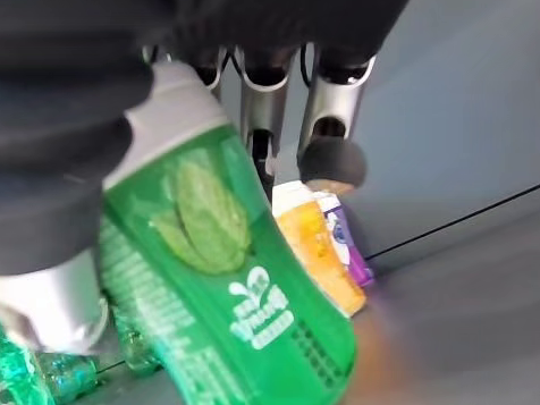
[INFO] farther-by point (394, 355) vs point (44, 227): 63 millimetres
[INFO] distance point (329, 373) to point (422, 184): 326 millimetres
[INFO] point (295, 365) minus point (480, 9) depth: -268 millimetres
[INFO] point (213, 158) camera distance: 83 millimetres
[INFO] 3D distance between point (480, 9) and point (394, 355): 347 millimetres
